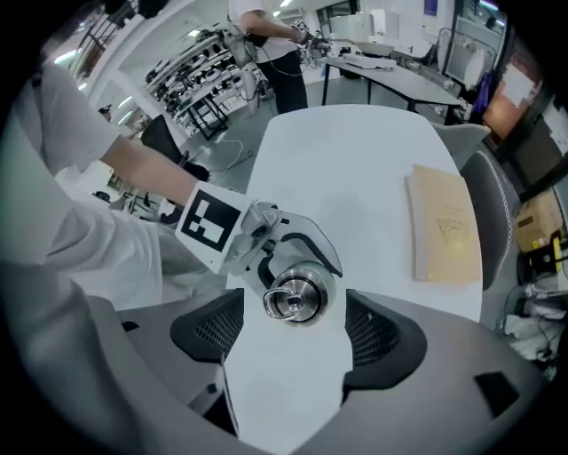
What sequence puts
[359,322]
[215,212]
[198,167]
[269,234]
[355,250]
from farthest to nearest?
1. [198,167]
2. [355,250]
3. [269,234]
4. [215,212]
5. [359,322]

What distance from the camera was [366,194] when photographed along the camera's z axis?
0.824 feet

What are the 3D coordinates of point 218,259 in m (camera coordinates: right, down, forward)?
(-0.074, 0.035, 0.128)

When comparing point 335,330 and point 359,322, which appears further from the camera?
point 335,330

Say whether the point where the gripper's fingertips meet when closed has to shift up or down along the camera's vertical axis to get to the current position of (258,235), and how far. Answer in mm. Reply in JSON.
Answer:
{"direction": "up", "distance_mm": 42}

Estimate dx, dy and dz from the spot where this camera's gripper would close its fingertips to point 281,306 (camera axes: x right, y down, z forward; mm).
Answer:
(0, 15, -3)

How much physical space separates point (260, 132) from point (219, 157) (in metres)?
0.628

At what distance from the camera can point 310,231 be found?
0.158m

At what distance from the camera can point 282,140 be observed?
364mm

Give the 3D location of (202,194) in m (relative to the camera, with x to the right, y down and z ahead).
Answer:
(-0.087, -0.031, 0.117)

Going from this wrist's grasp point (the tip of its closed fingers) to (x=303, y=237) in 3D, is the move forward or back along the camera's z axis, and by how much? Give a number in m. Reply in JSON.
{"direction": "forward", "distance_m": 0.056}

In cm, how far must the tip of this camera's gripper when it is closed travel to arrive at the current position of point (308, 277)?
2.5

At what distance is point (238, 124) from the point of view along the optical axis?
1756 millimetres

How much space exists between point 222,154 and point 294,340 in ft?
6.624

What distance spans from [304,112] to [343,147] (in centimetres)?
23.8

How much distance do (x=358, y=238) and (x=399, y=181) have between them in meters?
0.169

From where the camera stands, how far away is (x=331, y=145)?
31.5 centimetres

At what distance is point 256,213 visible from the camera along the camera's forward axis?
0.445 ft

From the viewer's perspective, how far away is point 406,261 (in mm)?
192

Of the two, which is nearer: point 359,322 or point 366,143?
point 359,322

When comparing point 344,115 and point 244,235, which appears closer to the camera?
point 244,235

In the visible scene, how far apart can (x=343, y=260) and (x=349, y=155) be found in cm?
25.0

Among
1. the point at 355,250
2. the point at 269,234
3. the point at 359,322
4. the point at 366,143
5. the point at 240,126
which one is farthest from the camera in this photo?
the point at 240,126

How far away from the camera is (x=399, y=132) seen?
0.913 ft

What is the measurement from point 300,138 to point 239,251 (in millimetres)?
361

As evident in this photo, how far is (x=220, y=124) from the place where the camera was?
182.7 cm

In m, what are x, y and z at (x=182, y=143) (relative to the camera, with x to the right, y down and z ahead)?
(-2.332, -1.778, 2.163)
